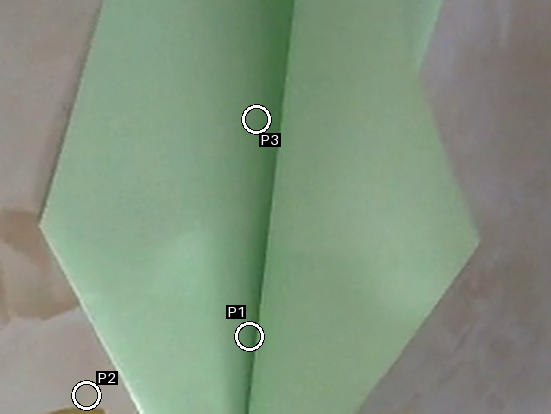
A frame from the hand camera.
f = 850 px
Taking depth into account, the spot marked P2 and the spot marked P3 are 6.7 centimeters apart.
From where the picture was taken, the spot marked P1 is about 19.8 centimeters away.
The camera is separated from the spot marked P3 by 18.0 centimeters.
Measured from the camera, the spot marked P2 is 17.0 centimeters away.
